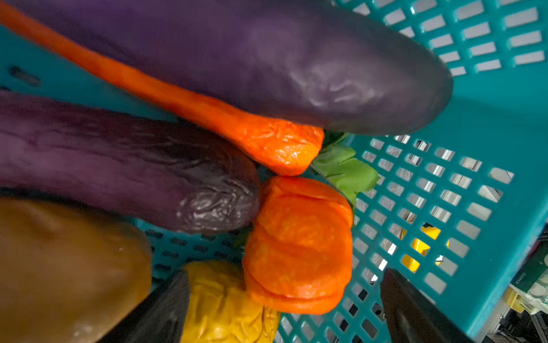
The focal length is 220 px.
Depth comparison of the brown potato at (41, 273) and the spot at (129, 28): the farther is the brown potato at (41, 273).
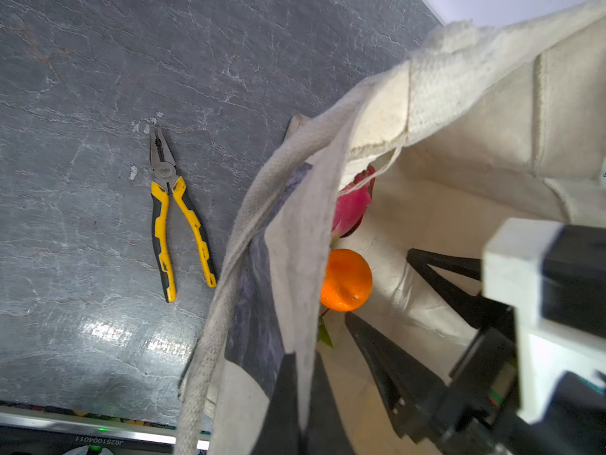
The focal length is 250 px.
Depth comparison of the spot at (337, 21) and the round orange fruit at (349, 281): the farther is the spot at (337, 21).
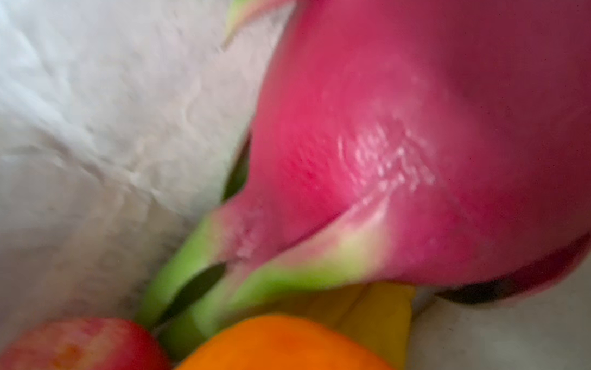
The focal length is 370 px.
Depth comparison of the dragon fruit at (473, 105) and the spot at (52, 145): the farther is the spot at (52, 145).
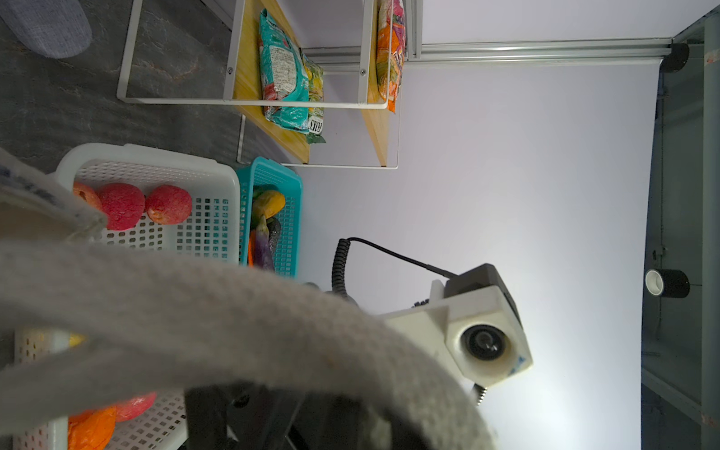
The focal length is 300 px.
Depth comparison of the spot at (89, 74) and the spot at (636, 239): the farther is the spot at (636, 239).
